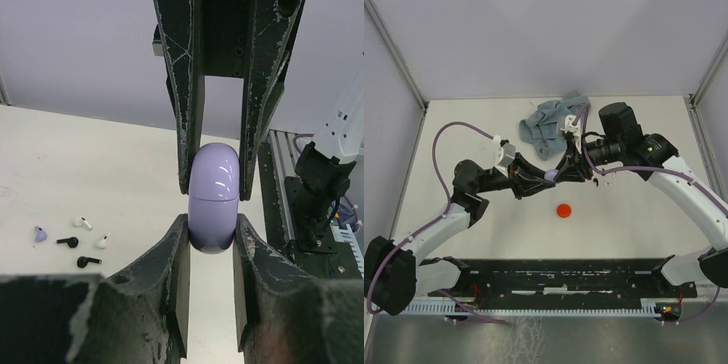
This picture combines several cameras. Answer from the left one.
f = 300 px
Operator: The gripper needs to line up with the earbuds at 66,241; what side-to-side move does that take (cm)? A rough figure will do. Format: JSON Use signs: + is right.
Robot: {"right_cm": -22}
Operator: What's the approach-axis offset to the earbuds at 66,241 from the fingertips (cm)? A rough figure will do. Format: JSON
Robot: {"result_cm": 14}
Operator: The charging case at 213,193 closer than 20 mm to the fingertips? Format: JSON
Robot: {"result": false}
